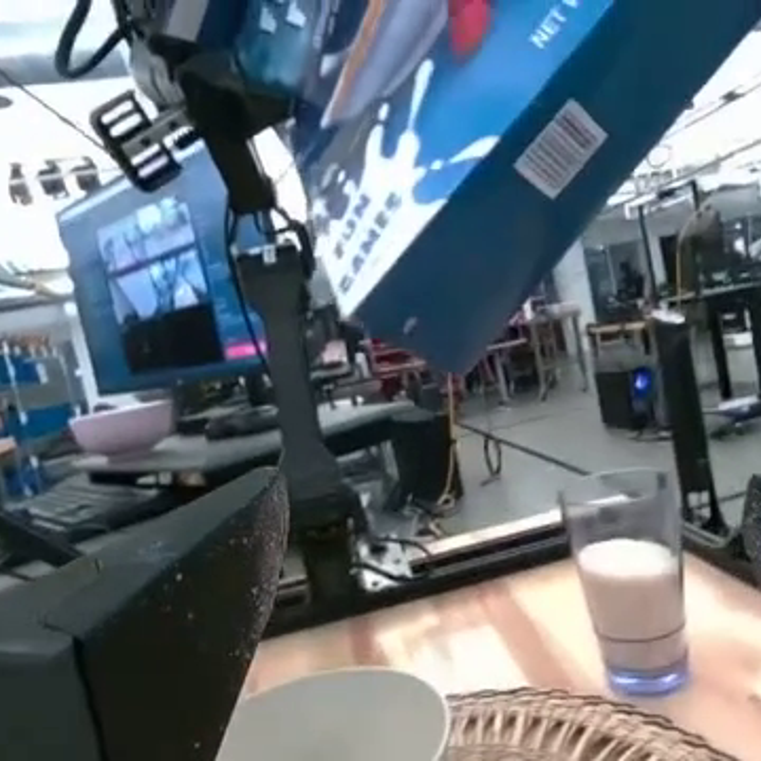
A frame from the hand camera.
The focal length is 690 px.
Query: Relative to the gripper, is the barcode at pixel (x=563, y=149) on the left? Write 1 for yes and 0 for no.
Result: 0
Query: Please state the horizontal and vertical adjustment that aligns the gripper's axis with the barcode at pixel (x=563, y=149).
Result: right 2.5 centimeters and up 4.9 centimeters
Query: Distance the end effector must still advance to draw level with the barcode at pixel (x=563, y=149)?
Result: 15.0 centimeters
